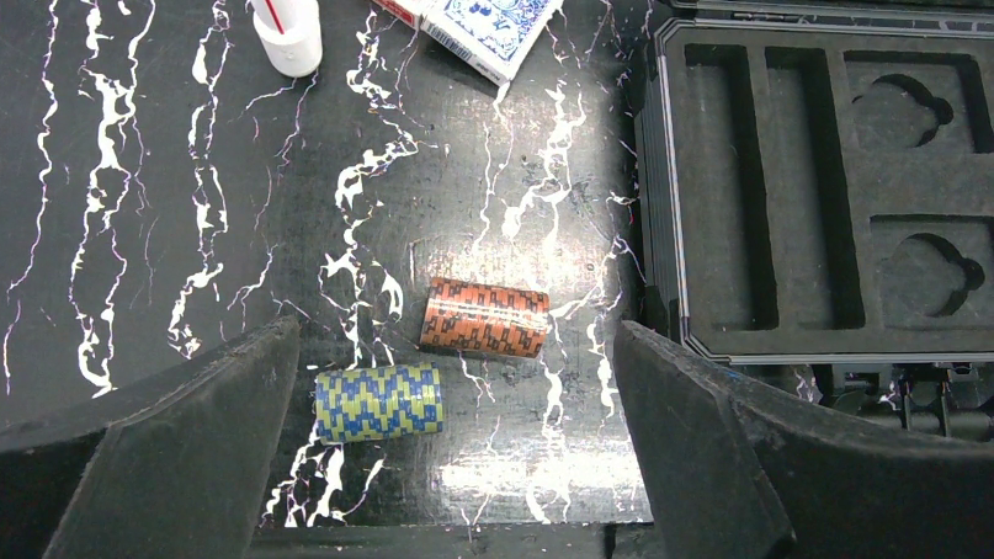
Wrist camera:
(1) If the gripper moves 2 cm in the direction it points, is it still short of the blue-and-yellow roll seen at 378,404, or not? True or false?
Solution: true
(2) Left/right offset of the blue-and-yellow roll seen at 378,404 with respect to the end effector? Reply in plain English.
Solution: The lateral move that lines the hand up with the blue-and-yellow roll seen at 378,404 is 1.6 in left.
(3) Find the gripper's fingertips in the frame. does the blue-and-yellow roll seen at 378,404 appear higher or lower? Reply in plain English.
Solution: In the frame, the blue-and-yellow roll seen at 378,404 appears lower than the gripper's fingertips.
